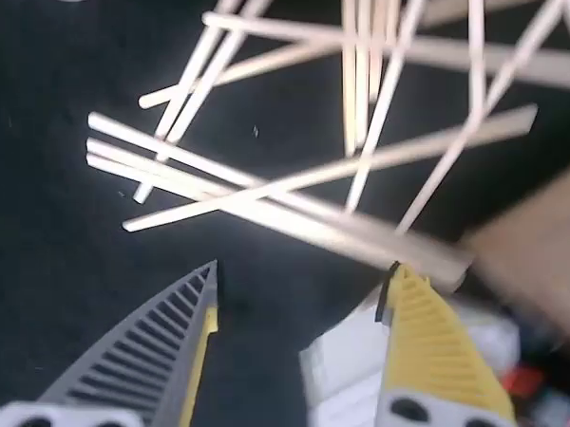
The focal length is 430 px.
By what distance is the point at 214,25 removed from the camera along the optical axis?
19.4 cm

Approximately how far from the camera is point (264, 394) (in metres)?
0.259

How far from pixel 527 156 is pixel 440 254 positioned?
0.200 feet

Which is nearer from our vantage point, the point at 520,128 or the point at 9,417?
the point at 9,417

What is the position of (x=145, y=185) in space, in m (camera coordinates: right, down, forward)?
(-0.071, -0.014, 0.218)

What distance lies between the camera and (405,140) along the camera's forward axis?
0.209 meters

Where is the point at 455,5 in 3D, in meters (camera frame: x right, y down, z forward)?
(0.073, -0.089, 0.188)

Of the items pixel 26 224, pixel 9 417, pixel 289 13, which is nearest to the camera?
pixel 9 417

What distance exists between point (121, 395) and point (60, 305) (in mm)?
189

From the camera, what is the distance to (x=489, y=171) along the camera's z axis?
21.0cm

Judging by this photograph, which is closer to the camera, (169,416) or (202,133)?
(169,416)

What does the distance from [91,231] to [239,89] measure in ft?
0.356

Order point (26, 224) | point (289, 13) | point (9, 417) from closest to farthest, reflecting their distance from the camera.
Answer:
point (9, 417)
point (289, 13)
point (26, 224)

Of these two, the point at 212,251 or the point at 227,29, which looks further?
the point at 212,251

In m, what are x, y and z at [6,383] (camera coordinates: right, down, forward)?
(-0.175, 0.107, 0.265)

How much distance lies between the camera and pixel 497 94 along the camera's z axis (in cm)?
20.0

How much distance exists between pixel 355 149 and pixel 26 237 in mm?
181

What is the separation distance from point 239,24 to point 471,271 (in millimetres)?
166

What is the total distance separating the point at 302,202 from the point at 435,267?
76 mm

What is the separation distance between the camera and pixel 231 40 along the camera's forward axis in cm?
19.6

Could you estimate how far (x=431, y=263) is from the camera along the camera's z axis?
0.224 meters

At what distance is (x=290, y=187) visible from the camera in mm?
217

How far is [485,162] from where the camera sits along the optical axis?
20.9 cm
